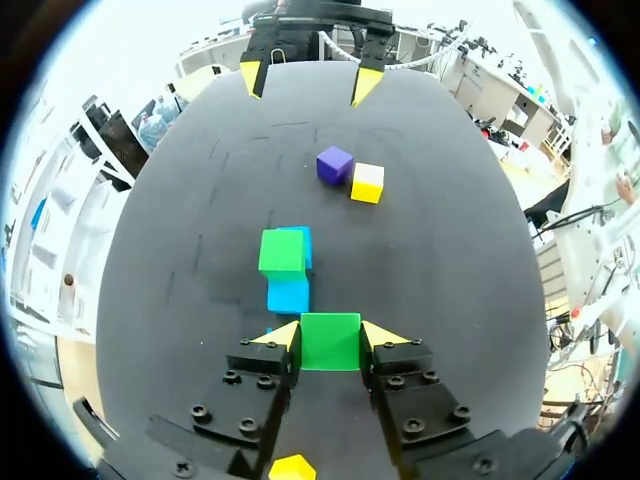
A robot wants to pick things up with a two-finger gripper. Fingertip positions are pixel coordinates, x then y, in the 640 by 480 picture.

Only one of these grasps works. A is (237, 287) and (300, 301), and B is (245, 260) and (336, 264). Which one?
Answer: B

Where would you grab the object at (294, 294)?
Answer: [[257, 277], [321, 278]]

